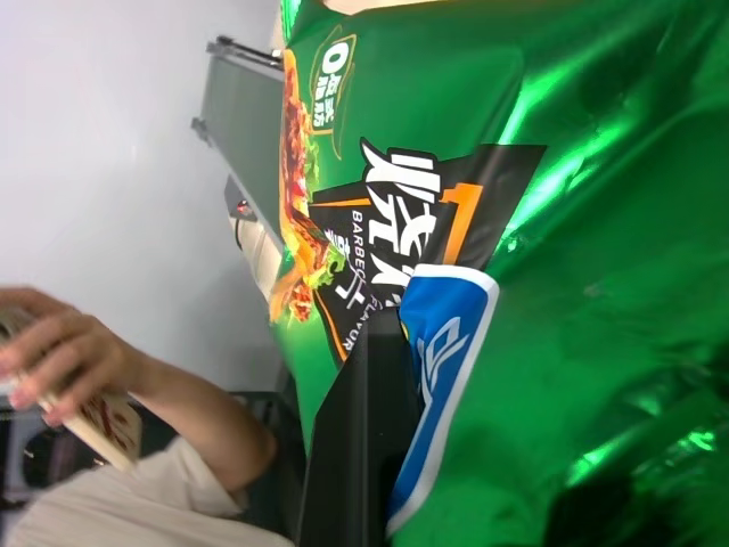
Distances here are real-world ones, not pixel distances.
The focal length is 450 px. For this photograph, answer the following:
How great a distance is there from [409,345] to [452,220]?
0.074ft

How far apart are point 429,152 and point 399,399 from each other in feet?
0.153

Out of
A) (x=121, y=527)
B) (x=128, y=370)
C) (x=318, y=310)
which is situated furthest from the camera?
(x=121, y=527)

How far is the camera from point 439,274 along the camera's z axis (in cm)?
7.5

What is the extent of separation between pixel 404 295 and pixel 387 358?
1.3 cm

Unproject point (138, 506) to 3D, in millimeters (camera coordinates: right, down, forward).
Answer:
(-273, 277, 532)

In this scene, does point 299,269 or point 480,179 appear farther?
point 299,269

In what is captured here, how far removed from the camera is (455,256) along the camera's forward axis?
0.073 m

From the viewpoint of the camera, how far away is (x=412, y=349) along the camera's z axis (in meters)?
0.071

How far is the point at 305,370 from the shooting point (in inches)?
5.44

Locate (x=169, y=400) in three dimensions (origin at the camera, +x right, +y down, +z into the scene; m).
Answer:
(-0.208, 0.132, 0.472)

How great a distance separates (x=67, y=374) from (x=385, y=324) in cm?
34.1

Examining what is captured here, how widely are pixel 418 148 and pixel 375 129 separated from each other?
20 millimetres

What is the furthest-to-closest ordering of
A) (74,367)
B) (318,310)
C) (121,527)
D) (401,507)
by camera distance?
(121,527) > (74,367) > (318,310) > (401,507)

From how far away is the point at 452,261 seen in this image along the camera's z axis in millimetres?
73

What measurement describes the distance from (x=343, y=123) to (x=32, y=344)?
0.310m

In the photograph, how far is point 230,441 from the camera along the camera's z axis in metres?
0.550

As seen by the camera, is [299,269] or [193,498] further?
[193,498]

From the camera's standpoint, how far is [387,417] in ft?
0.205

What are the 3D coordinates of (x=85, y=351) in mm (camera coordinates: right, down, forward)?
(-216, 58, 342)

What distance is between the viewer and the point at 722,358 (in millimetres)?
60

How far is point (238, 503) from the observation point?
578 mm

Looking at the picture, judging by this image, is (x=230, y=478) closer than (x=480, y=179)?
No
